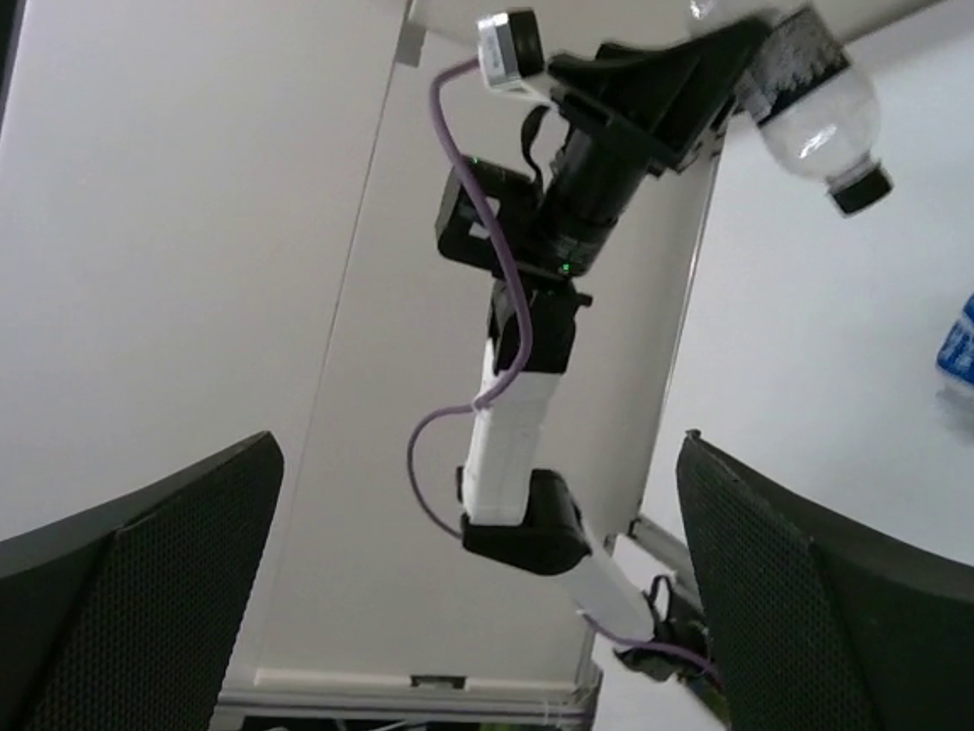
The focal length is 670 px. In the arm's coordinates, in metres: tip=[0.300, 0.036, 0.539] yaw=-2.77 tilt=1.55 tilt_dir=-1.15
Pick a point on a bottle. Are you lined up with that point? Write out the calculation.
Bottle: pixel (810, 102)
Where the gripper would land if lowered vertically: right of the picture
Gap right in the picture ≈ -0.007 m
Gap up in the picture ≈ 0.249 m
Picture right, in the arm's axes = (cos(yaw), sin(yaw)) = (cos(-2.77), sin(-2.77)) = (-0.932, -0.363)
Picture up, in the arm's axes = (-sin(yaw), cos(yaw)) = (0.363, -0.932)
Move = gap right × picture right + gap up × picture up = -0.007 × (-0.932, -0.363) + 0.249 × (0.363, -0.932) = (0.097, -0.230) m
New position = tip + move = (0.300, 0.036) + (0.097, -0.230) = (0.397, -0.194) m
Length of the move = √(0.097² + (-0.230)²) = 0.250 m
Lined up (within 0.02 m)? 0.250 ≥ 0.02, so no
